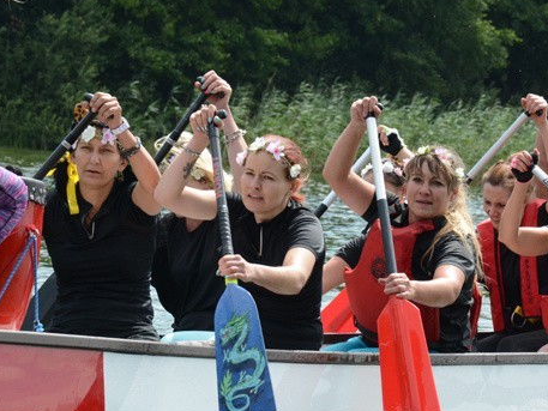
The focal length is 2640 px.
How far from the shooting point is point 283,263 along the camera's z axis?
340 inches

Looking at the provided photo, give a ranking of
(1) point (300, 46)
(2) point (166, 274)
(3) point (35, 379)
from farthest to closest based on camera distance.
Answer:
(1) point (300, 46), (2) point (166, 274), (3) point (35, 379)

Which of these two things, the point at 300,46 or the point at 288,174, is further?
the point at 300,46

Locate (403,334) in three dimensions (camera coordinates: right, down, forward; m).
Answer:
(0.42, 0.42, 8.58)

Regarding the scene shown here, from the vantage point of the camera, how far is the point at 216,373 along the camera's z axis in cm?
814

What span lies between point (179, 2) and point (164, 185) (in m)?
41.8

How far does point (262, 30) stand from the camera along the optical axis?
1991 inches

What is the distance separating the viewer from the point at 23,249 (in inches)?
329

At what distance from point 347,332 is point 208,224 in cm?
231

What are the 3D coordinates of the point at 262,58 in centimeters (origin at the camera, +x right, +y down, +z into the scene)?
(-23, -287, 5120)

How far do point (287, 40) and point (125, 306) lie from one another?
142 ft

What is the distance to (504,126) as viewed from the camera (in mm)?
35359

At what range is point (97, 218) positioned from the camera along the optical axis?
8667mm

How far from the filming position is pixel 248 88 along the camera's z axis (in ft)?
145

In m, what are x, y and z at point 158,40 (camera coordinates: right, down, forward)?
(-2.16, -3.10, 49.38)

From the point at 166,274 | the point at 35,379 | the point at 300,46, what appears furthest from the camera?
the point at 300,46

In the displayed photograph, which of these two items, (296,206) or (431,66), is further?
(431,66)

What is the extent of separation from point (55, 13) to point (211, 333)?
42.6 metres

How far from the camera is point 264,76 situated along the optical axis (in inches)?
2018

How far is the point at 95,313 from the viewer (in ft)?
28.7

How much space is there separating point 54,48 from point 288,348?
37.4 meters

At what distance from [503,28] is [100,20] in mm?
16224
